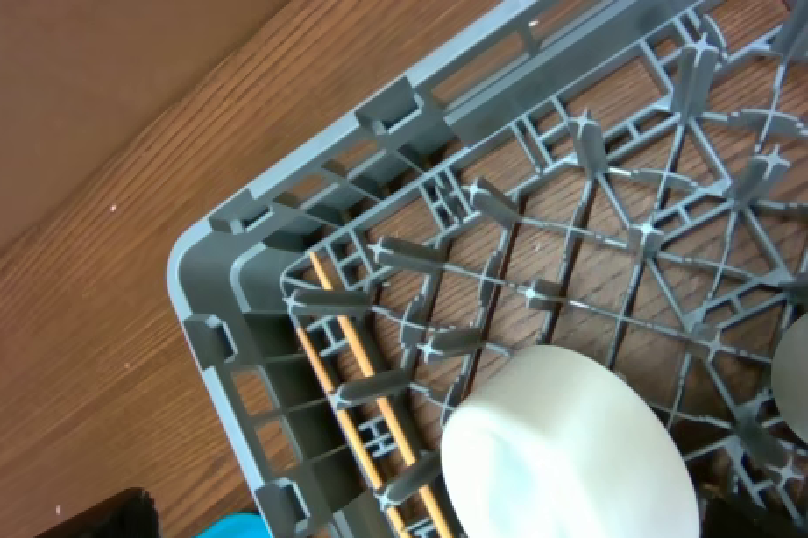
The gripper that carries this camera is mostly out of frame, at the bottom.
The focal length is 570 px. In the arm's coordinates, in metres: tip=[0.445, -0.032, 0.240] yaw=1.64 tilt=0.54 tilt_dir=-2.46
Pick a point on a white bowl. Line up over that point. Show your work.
White bowl: at (567, 479)
Going straight down, the gripper lands at: (539, 406)
Error right in the picture ≈ 0.012 m
Error up in the picture ≈ -0.024 m
Picture right, in the arm's axes = (cos(yaw), sin(yaw)) = (cos(1.64), sin(1.64)) = (-0.069, 0.998)
Picture up, in the arm's axes = (-sin(yaw), cos(yaw)) = (-0.998, -0.069)
Move = error right × picture right + error up × picture up = 0.012 × (-0.069, 0.998) + (-0.024) × (-0.998, -0.069) = (0.023, 0.014) m
New position = tip + move = (0.445, -0.032) + (0.023, 0.014) = (0.468, -0.018) m
Distance to move = √(0.023² + 0.014²) = 0.027 m
Lined up before moving (within 0.02 m)? 0.027 ≥ 0.02, so no
